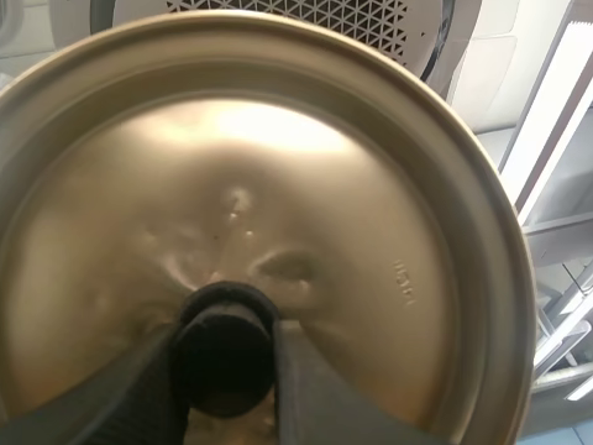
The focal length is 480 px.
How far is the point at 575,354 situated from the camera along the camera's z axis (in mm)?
4591

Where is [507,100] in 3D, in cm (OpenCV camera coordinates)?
(92.6, -53.6, 212.7)

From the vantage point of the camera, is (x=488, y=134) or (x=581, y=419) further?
(x=581, y=419)

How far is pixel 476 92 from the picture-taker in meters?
1.428

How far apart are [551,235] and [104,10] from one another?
2.245 m

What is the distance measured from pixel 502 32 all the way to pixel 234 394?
1.407 m

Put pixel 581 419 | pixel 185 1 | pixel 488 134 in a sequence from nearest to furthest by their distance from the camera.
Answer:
pixel 185 1, pixel 488 134, pixel 581 419

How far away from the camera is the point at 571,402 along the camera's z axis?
469.6 cm

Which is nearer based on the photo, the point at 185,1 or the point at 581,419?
the point at 185,1

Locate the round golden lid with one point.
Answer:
(378,242)

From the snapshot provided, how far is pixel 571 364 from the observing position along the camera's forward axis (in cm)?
457.3

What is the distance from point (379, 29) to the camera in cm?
110.5

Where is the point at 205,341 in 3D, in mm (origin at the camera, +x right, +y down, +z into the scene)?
(-22, 29, 118)

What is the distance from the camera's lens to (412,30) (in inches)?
44.55

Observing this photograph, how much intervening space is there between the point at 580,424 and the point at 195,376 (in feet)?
18.366

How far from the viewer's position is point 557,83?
1401 millimetres

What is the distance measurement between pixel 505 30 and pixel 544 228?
1.346m

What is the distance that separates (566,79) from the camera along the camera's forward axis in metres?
1.382
